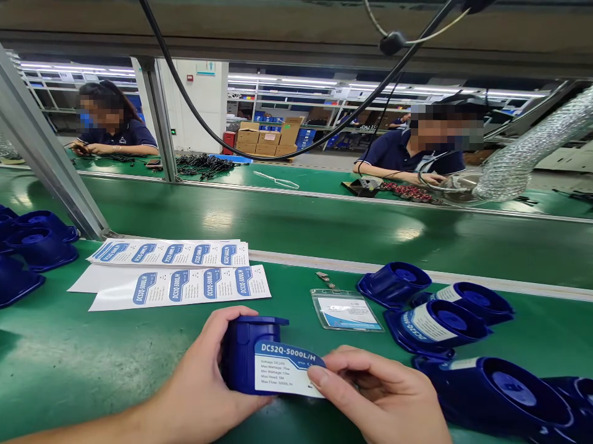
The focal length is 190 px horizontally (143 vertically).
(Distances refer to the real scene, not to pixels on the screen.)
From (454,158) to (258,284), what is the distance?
1.480 metres

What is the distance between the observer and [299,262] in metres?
0.451

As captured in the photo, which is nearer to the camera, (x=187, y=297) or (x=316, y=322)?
(x=187, y=297)

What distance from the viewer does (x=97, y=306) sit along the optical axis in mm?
227

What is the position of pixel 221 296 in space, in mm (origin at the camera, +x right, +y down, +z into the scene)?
(-126, 171, 313)

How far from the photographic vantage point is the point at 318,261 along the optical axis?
47.5 centimetres

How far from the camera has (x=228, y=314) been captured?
0.215 meters

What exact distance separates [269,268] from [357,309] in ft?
0.558

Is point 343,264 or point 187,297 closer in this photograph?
point 187,297

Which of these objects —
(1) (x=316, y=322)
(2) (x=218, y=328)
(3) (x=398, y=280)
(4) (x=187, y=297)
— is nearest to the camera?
(2) (x=218, y=328)

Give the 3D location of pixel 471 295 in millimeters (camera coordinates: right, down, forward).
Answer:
(250, 148, 394)

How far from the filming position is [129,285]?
269 millimetres

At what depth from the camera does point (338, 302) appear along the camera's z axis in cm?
38.4

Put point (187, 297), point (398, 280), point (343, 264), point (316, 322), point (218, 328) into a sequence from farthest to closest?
point (343, 264)
point (398, 280)
point (316, 322)
point (187, 297)
point (218, 328)

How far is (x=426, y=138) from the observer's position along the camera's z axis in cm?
118.3

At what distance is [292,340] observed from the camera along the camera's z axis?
0.296m

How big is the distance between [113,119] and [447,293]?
1495 mm

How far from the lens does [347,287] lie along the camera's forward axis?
422mm

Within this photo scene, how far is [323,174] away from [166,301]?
1.052m

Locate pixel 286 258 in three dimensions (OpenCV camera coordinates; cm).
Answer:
(-2.6, 11.0, 45.0)

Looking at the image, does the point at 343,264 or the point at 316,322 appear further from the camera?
the point at 343,264

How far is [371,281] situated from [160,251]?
0.424 meters

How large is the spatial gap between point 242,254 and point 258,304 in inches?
4.99
